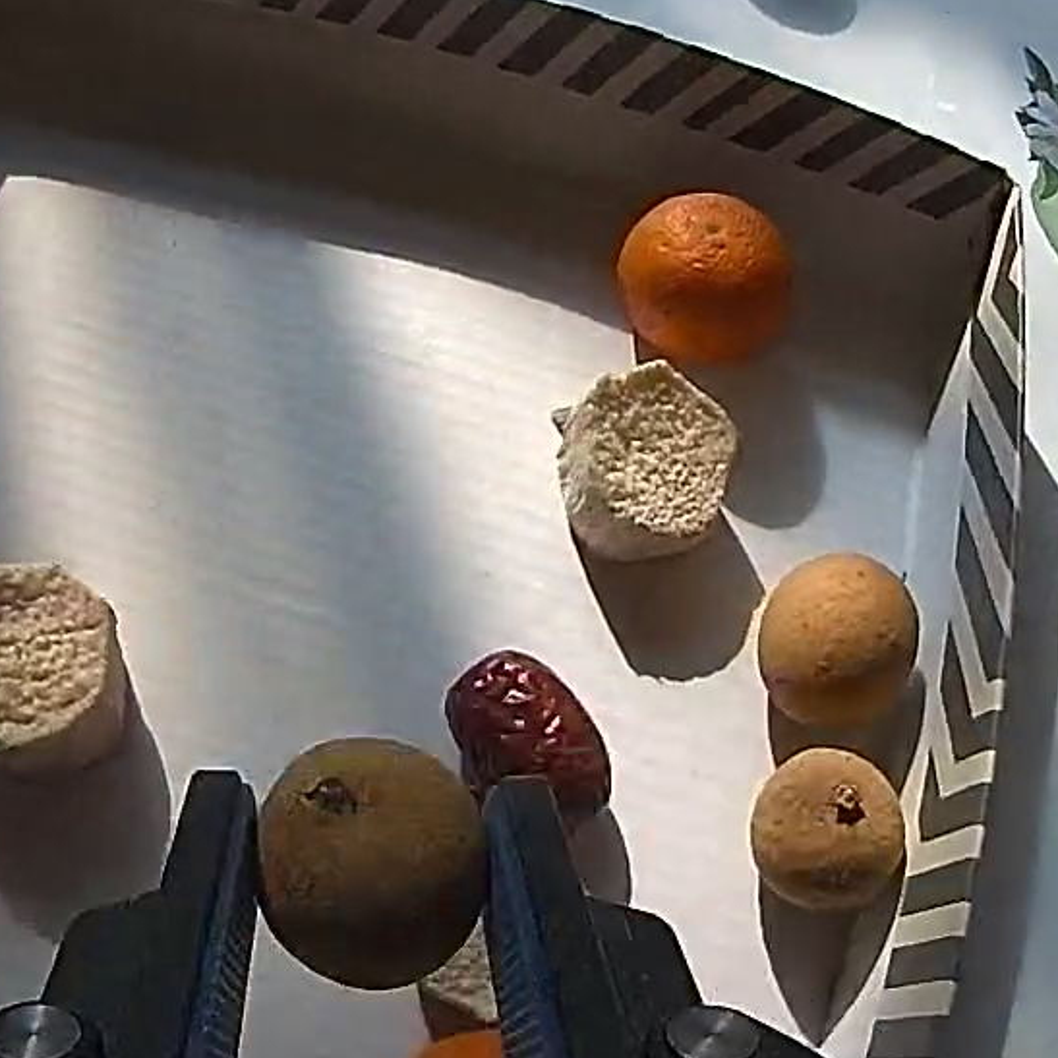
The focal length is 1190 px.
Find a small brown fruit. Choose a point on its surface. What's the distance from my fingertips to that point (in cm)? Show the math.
Where the fingertips would meet: at (360, 843), depth ≈ 13.1 cm
Small brown fruit: at (372, 836), depth ≈ 10.9 cm
Forward = object depth − fingertip depth = 10.9 − 13.1 = -2.2 cm
Right of the fingertips ≈ 0.1 cm
Down from the fingertips ≈ -0.6 cm
Straight-line distance = √(forward² + right² + down²) = √((-2.2)² + 0.1² + (-0.6)²) = 2.3 cm
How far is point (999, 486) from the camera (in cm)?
16.9
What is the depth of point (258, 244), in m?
0.22
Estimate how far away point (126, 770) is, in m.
0.18
